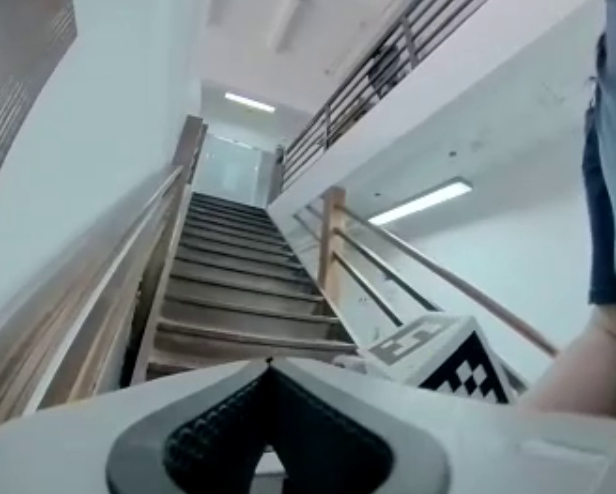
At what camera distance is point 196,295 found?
66.69 inches

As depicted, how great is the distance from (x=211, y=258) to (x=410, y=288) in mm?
1522

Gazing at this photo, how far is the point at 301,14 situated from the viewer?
3.996m

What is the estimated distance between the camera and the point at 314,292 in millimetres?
2339

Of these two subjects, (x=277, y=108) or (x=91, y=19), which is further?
(x=277, y=108)

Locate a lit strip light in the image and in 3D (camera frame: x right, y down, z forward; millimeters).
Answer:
[423, 203], at (1038, -375, 2454)

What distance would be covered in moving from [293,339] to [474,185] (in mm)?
2294

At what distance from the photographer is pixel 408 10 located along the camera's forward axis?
1908mm

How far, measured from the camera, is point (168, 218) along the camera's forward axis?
6.019 feet

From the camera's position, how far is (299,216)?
132.68 inches

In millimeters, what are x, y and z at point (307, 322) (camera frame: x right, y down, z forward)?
(-2, 503, 1875)

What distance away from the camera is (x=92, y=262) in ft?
1.367

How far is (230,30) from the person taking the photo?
14.358 ft

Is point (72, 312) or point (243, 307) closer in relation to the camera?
point (72, 312)

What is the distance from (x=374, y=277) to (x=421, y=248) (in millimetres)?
809

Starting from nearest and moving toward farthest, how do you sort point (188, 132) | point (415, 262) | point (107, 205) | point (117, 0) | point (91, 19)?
point (91, 19), point (117, 0), point (107, 205), point (188, 132), point (415, 262)

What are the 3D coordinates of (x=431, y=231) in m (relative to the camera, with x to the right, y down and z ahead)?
(1.357, -0.152, 3.031)

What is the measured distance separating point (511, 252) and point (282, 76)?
4792 millimetres
